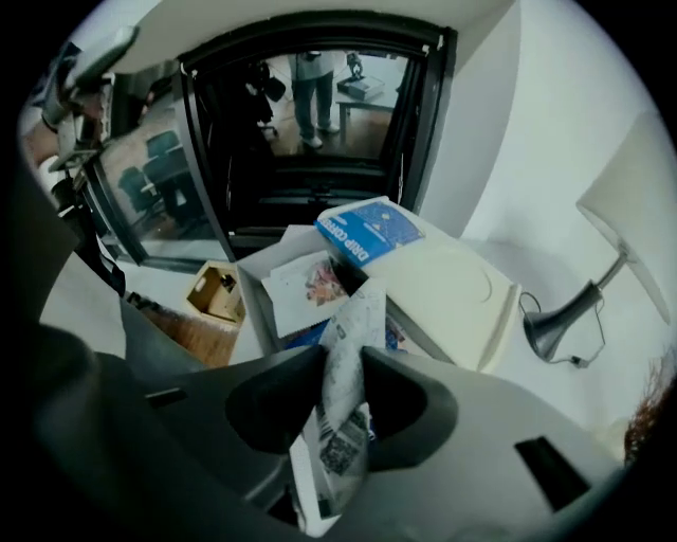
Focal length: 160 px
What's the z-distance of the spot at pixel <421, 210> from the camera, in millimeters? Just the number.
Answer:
575
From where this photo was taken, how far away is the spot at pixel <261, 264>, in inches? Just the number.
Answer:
8.0
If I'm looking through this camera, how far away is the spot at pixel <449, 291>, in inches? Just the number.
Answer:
5.5
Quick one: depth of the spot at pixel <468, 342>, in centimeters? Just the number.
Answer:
10.6
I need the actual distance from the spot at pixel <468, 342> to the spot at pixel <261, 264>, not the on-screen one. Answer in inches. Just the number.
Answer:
9.6
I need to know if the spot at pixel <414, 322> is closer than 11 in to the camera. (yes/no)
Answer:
yes
